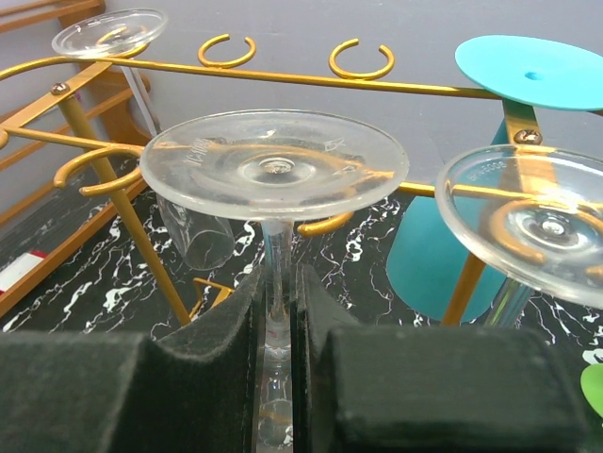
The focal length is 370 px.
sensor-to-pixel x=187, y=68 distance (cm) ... 21.4
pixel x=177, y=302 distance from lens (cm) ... 34.9
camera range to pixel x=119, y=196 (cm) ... 25.3
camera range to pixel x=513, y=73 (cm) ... 17.3
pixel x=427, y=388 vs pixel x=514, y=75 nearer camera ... pixel x=427, y=388
